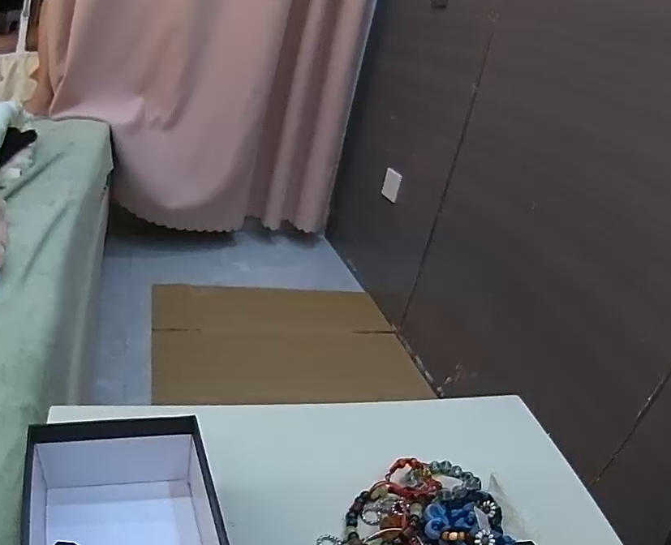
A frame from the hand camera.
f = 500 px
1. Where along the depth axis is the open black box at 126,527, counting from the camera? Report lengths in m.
~0.255 m.
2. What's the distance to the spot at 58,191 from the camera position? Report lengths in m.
~0.760 m.
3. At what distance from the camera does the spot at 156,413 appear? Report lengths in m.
~0.355 m.
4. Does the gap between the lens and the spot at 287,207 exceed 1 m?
Yes.
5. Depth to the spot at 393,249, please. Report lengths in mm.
~1479 mm.
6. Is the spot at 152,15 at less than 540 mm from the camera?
No.
